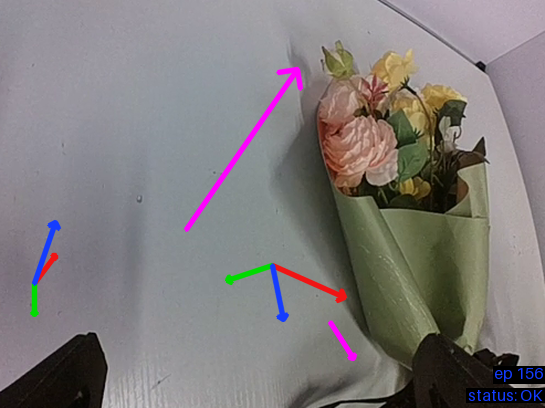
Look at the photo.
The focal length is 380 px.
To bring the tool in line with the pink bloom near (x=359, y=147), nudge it right.
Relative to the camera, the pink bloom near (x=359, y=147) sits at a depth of 29.5 centimetres.
